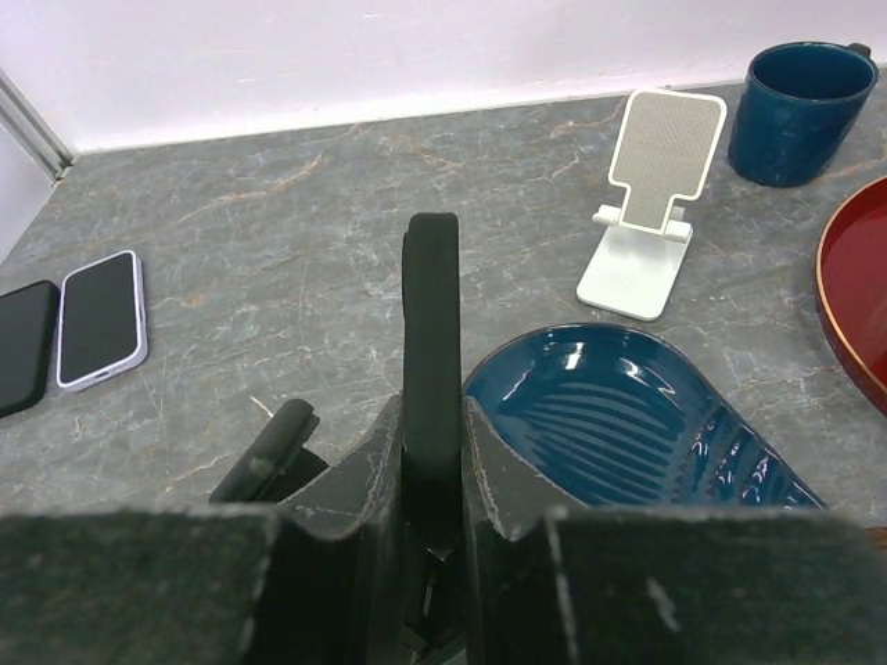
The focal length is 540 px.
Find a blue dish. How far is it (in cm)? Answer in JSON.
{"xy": [624, 416], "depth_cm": 35.2}
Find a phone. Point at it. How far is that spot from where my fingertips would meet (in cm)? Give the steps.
Where the fingertips would meet: at (434, 409), depth ~ 14.9 cm
Phone: at (431, 319), depth ~ 11.6 cm
Forward = object depth - fingertip depth = 11.6 - 14.9 = -3.3 cm
Right of the fingertips ~ 0.0 cm
Down from the fingertips ~ -2.4 cm
Straight-line distance = sqrt(forward**2 + right**2 + down**2) = sqrt((-3.3)**2 + 0.0**2 + (-2.4)**2) = 4.1 cm
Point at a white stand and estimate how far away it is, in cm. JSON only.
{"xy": [652, 208], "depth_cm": 39.1}
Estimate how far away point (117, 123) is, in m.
0.692
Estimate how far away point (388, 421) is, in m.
0.122
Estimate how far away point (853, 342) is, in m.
0.366
